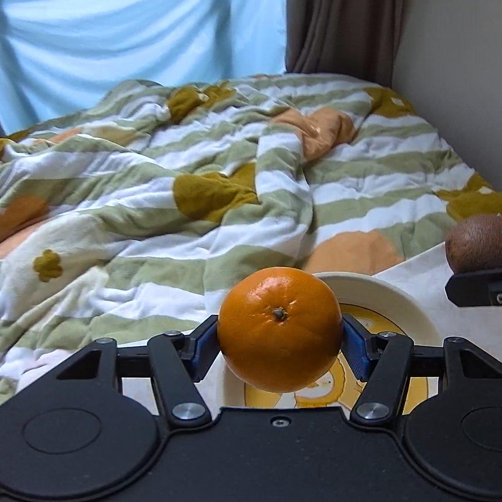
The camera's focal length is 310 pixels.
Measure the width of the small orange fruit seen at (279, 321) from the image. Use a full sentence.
The small orange fruit seen at (279, 321) has a width of 5.1 cm.

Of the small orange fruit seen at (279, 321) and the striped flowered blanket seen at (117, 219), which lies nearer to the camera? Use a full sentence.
Out of the small orange fruit seen at (279, 321) and the striped flowered blanket, closest to the camera is the small orange fruit.

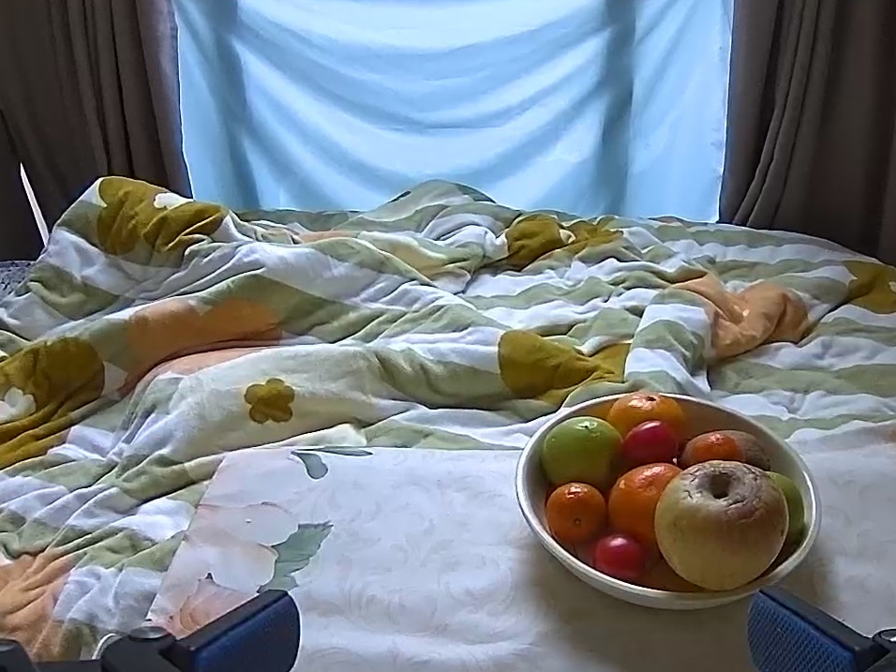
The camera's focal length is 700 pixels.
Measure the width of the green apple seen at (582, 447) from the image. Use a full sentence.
The green apple seen at (582, 447) has a width of 4.8 cm.

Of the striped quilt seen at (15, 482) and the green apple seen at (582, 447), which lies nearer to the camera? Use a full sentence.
Out of the striped quilt and the green apple seen at (582, 447), closest to the camera is the green apple.

